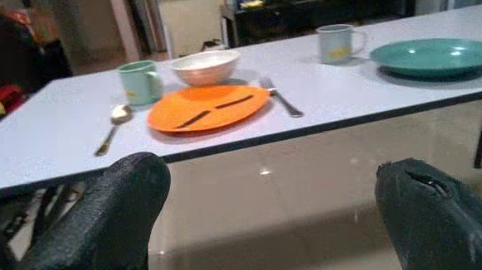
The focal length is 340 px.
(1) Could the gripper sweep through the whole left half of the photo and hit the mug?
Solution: yes
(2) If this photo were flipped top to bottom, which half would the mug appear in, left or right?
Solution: left
